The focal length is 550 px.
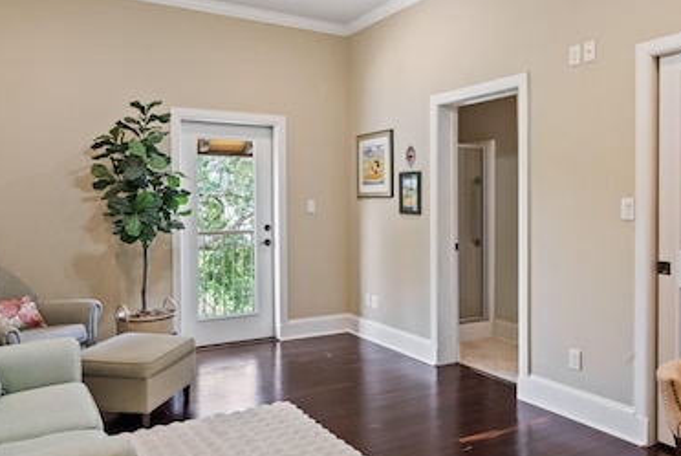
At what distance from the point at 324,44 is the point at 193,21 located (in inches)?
51.4

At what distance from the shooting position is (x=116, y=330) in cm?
445

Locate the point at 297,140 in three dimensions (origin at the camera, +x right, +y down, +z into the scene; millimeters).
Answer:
(-413, -857, 5243)

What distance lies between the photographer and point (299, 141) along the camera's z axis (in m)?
5.25

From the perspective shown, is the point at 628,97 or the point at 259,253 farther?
the point at 259,253

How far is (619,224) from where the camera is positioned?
3029mm

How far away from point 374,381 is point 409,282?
1.01m

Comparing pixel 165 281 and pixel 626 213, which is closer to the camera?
pixel 626 213

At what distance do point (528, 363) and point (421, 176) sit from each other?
5.47 ft

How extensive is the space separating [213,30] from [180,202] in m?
1.64

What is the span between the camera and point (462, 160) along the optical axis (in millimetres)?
5307

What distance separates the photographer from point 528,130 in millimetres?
3542

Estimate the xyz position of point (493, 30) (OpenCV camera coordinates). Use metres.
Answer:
(1.07, -1.39, 3.75)

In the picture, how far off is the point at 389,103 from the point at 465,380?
2.41 metres

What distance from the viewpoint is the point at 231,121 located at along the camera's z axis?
4.93m

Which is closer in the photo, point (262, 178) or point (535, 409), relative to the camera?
point (535, 409)

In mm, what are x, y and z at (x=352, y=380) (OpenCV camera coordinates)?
(88, 1094, 4107)

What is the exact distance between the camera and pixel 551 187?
342 centimetres

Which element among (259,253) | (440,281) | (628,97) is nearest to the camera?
(628,97)

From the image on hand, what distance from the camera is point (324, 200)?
214 inches

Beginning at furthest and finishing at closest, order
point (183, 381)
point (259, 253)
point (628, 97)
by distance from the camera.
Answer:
1. point (259, 253)
2. point (183, 381)
3. point (628, 97)

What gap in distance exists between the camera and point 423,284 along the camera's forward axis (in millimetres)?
4599

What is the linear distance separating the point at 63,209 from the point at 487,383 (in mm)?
3447
